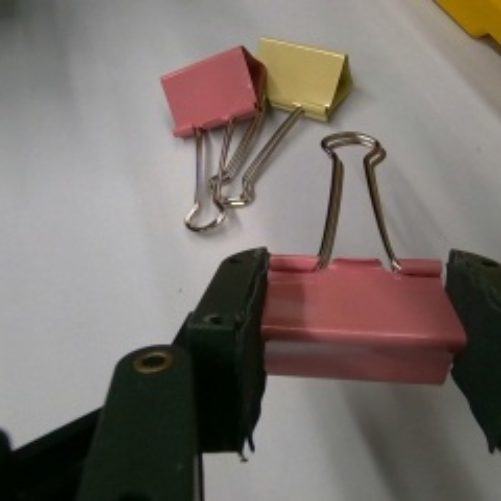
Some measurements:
- Using clock directions with 12 straight ahead, is the pink binder clip at [360, 322] nearer 3 o'clock or 9 o'clock for someone behind the camera facing the same way?
= 3 o'clock
- Ranking the objects by how close they appear to the image's bottom edge, closest first, does the pink binder clip at [360, 322] rank above the yellow clip at [307, 69]?
= yes
- Which side edge, left or right, would the pink binder clip at [360, 322] leave the frame through if it took the longest horizontal path out?
= left
- If the items were listed from top to bottom as they appear in the image, would the yellow clip at [307, 69] come after the pink binder clip at [360, 322]?
= no
